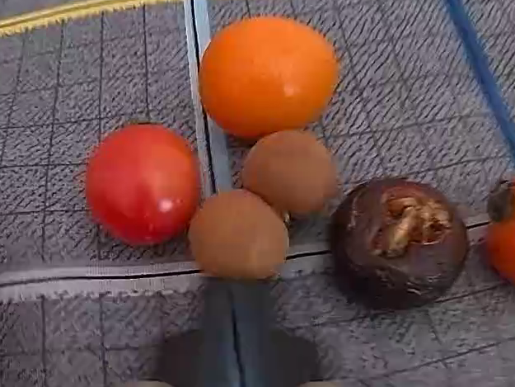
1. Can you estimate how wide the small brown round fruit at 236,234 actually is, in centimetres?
2.5 centimetres
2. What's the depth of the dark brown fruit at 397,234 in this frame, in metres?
0.119 metres
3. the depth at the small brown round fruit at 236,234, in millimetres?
122 millimetres
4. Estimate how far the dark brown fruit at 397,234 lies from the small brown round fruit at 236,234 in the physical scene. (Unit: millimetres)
39 millimetres
